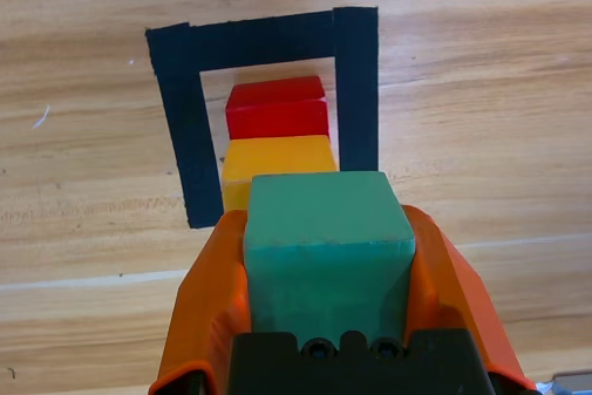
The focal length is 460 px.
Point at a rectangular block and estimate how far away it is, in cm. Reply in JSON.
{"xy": [329, 237], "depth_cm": 11.3}
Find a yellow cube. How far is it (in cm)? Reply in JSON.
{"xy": [266, 155], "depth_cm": 16.6}
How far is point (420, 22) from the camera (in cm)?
20.4
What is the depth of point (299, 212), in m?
0.12
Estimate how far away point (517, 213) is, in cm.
25.1
